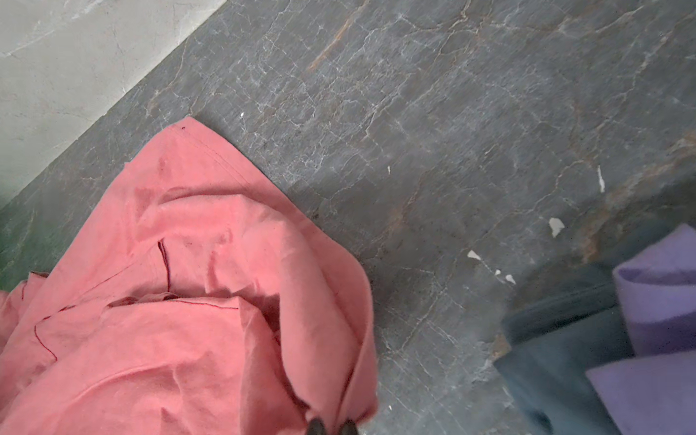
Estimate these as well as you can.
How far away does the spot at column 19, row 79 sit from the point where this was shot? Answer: roughly 42.0 cm
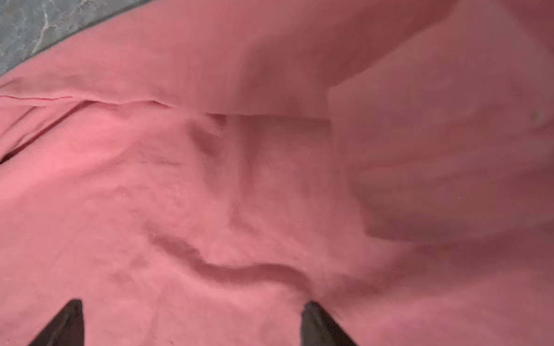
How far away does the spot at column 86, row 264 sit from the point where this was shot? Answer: roughly 18.2 cm
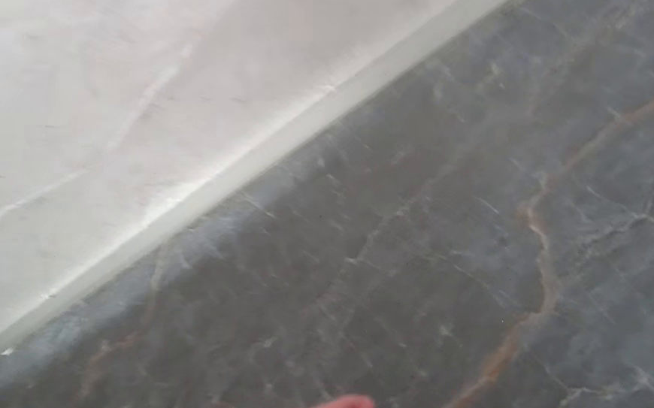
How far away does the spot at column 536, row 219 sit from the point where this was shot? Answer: roughly 23.5 cm
